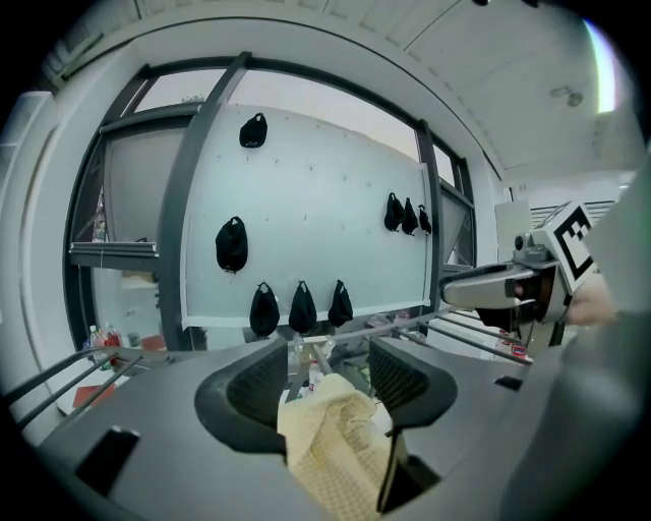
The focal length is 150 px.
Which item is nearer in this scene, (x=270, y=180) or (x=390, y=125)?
(x=270, y=180)

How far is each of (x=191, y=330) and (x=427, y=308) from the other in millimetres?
1619

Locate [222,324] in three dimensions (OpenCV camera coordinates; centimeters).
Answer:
(-51.2, 30.4, 64.0)

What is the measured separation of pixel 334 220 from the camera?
84.2 centimetres

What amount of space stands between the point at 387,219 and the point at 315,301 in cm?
69.0

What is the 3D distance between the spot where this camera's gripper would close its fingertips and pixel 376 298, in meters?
0.930

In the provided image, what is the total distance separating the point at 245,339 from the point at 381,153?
4.918 ft

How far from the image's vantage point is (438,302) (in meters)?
1.072

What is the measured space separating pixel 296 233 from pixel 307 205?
16.7cm

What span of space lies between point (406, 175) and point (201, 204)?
1380 millimetres

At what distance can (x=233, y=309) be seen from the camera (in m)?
0.663

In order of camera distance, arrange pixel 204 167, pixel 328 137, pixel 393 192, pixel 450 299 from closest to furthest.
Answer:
pixel 450 299 → pixel 204 167 → pixel 328 137 → pixel 393 192

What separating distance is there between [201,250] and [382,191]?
1119 millimetres

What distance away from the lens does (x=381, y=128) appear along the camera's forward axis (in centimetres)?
99.7

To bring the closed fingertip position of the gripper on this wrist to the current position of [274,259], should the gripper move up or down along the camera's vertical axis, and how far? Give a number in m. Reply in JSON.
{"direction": "up", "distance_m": 0.064}

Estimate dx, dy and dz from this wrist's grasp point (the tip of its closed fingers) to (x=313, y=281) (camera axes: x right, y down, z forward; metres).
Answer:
(-0.077, 0.049, 0.697)

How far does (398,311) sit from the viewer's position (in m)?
1.210

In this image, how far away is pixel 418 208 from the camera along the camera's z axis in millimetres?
1102

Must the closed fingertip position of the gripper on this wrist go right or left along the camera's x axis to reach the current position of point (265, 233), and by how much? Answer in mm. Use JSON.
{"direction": "left", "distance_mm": 304}

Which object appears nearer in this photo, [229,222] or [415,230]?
[229,222]

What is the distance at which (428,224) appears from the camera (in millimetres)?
1074

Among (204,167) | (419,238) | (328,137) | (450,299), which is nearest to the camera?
(450,299)

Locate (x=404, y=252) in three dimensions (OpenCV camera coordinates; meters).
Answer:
(0.560, -0.067, 1.044)

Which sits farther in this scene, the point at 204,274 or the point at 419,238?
the point at 419,238

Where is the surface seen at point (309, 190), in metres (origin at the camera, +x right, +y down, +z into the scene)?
(-0.093, -0.386, 0.787)

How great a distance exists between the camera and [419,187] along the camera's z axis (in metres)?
1.115

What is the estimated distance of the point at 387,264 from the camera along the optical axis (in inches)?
38.84
